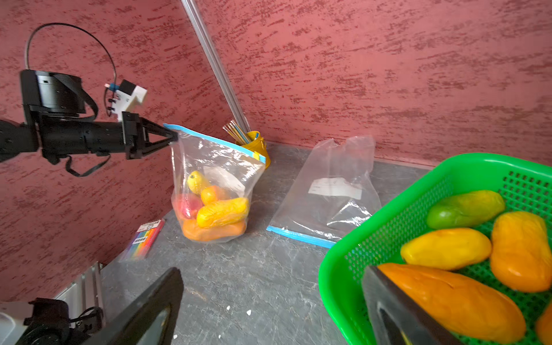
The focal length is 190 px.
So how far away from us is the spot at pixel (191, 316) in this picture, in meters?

0.403 m

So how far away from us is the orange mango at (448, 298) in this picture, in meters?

0.235 m

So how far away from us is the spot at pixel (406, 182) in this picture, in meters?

0.464 m

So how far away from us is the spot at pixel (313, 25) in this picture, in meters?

0.472 m

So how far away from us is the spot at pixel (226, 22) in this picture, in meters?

0.648 m

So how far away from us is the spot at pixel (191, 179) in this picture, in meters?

0.447 m

